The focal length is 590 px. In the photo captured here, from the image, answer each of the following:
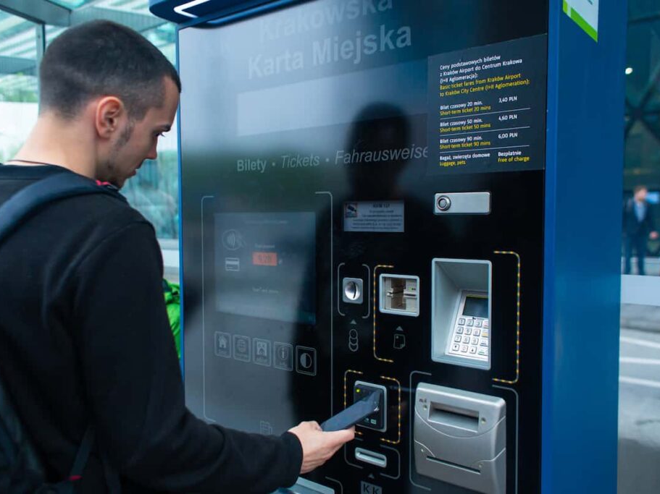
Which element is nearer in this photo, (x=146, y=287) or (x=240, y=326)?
(x=146, y=287)

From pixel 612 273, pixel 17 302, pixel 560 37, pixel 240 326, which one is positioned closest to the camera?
pixel 17 302

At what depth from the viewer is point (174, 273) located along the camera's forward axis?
9132 millimetres

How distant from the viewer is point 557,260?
1299 millimetres

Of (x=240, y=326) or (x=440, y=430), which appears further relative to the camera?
(x=240, y=326)

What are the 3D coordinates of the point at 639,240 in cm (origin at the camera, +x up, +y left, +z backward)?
(10, -477, -905)

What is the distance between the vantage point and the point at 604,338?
1.60 m

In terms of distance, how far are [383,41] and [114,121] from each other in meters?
0.79

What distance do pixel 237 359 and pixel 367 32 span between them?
115 centimetres

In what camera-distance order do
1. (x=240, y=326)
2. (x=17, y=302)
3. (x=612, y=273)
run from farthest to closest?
1. (x=240, y=326)
2. (x=612, y=273)
3. (x=17, y=302)

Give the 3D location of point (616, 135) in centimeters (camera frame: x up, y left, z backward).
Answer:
(31, -80, -164)

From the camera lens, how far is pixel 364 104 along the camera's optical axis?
1.63 metres

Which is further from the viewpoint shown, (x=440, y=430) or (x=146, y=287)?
(x=440, y=430)

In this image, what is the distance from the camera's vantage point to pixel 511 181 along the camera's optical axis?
1.35 m

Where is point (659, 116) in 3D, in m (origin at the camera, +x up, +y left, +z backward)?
(2.27, -5.74, -10.23)

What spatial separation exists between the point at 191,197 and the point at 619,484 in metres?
2.60

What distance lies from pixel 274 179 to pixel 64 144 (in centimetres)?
83

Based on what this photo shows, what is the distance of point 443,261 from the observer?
4.83 ft

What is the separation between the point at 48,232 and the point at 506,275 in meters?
0.95

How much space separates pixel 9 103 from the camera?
4912mm

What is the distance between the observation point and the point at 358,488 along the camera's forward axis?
67.5 inches

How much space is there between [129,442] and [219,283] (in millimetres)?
1075

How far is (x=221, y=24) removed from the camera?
6.50 feet
